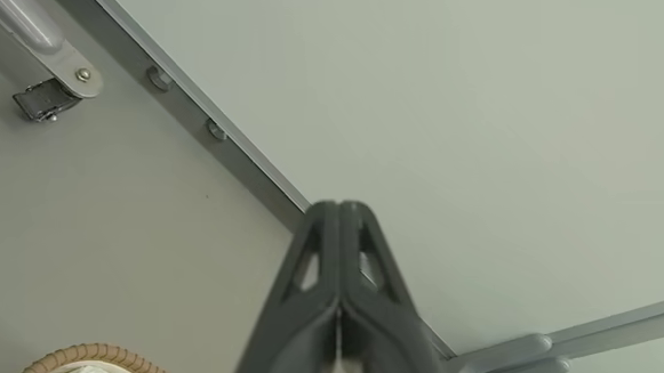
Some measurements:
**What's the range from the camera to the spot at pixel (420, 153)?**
Roughly 71.1 centimetres.

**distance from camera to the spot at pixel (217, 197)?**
The depth is 77.5 centimetres.

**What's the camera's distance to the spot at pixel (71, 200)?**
Somewhere near 59.1 centimetres.

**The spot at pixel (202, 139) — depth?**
I'd say 79.6 centimetres.

